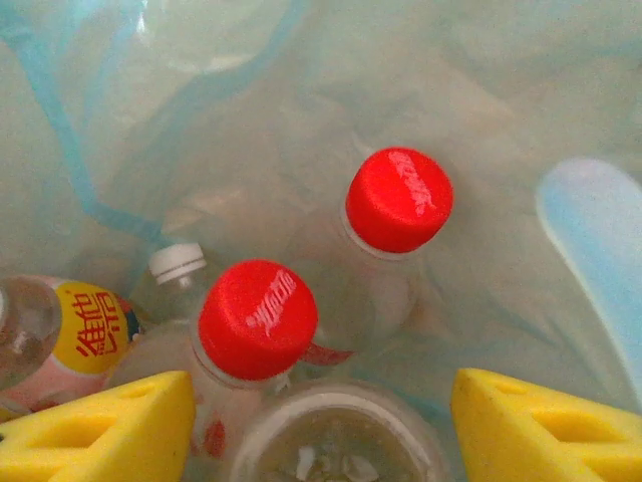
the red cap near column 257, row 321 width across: 2.9 cm
